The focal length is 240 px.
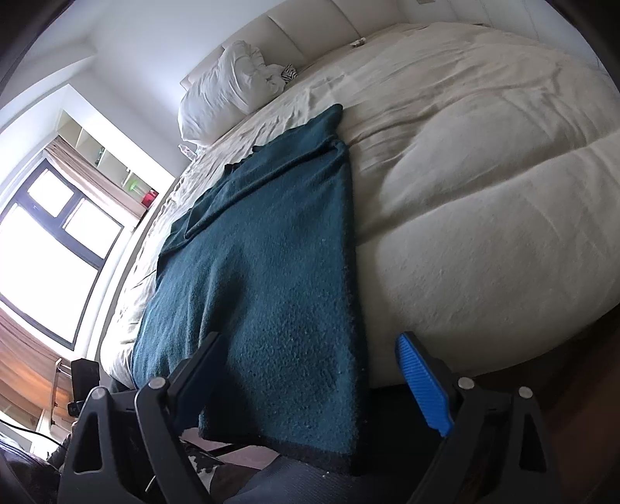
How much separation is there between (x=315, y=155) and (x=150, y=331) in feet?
1.304

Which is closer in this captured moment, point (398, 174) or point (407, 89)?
point (398, 174)

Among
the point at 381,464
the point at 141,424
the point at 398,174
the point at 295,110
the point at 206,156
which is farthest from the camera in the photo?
the point at 206,156

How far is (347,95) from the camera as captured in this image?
41.3cm

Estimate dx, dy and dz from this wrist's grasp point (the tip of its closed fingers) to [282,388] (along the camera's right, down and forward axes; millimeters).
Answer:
(-20, 43, 15)

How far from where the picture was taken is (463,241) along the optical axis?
0.394 ft

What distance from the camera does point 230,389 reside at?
172 millimetres

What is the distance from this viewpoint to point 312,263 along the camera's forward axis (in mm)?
182

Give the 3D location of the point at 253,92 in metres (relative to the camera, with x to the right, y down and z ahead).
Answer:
(-0.308, -0.955, 0.995)

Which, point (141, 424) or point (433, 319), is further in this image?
point (433, 319)

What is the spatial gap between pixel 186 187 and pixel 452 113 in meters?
1.004

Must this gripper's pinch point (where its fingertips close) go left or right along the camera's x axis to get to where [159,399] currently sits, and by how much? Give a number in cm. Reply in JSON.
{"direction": "left", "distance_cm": 5.2}

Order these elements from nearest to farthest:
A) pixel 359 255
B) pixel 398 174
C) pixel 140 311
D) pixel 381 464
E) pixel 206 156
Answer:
pixel 381 464 → pixel 359 255 → pixel 398 174 → pixel 140 311 → pixel 206 156

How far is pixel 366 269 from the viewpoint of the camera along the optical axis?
154mm

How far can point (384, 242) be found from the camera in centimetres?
16.3

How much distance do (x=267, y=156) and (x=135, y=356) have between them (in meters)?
0.442

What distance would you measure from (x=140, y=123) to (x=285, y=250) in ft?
8.648

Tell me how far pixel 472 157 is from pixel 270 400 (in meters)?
0.247

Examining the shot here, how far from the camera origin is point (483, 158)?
0.467ft

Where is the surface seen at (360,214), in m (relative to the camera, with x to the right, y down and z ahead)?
(0.044, -0.048, 0.202)

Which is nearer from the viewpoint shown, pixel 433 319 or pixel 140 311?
pixel 433 319

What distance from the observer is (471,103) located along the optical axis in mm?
190

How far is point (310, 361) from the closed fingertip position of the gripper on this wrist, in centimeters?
2.3

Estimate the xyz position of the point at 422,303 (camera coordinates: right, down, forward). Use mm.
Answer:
(62, 19, 119)

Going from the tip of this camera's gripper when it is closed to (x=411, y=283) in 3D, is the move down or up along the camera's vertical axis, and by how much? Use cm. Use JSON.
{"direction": "up", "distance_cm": 2.8}

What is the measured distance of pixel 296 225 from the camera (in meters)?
0.235

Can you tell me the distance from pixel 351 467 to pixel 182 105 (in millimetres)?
1705
